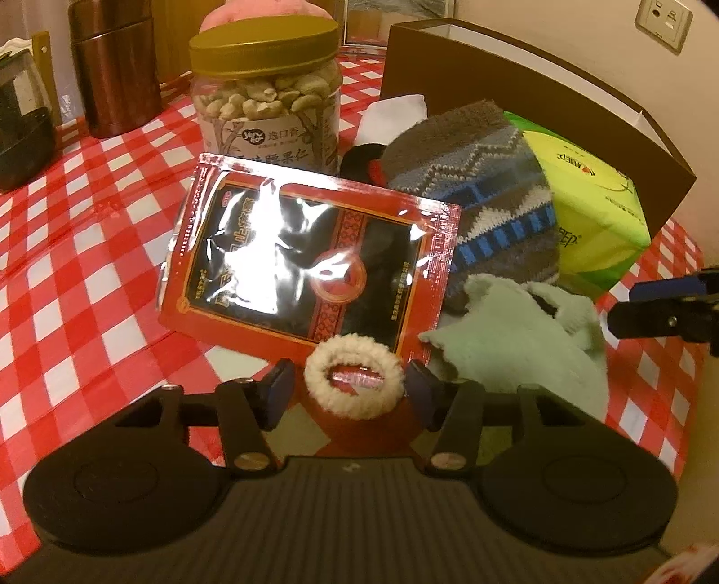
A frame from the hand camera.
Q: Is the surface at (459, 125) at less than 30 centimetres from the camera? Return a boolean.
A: True
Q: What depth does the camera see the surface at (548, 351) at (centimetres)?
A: 12.9 centimetres.
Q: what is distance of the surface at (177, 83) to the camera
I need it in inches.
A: 15.9 inches.
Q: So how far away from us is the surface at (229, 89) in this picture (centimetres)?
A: 15.3 centimetres.
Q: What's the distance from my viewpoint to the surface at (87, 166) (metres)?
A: 0.270 metres.
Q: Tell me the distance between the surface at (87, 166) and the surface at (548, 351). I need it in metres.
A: 0.437 metres.
